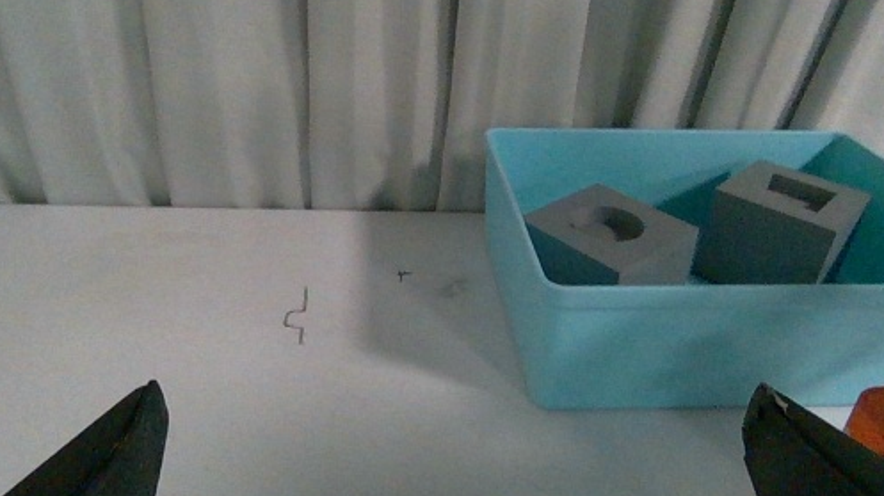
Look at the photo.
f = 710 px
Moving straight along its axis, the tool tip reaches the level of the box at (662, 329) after 26.2 cm.
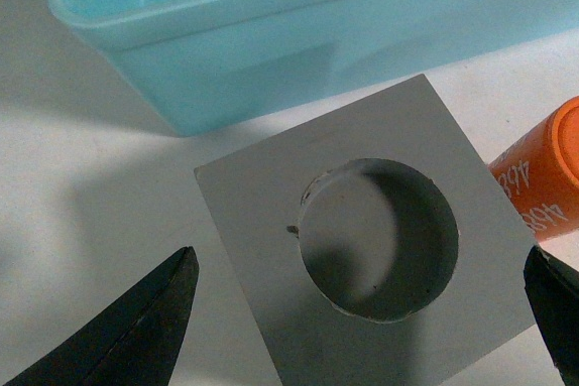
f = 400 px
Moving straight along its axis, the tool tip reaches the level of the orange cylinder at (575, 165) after 4.1 cm.
